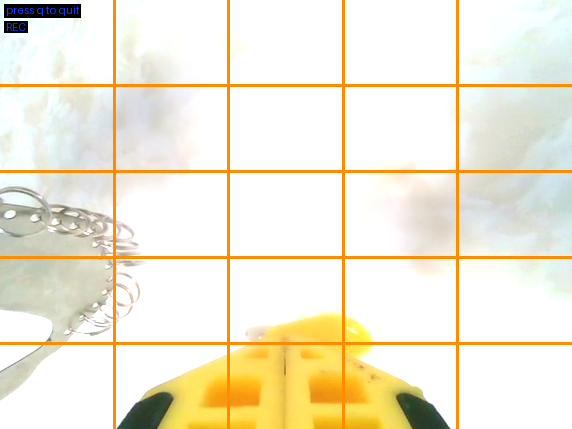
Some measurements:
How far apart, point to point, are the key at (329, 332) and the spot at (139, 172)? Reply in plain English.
Roughly 199 mm in a straight line.
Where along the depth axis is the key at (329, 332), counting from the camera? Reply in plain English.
Around 174 mm.
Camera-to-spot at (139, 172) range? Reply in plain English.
Its depth is about 284 mm.
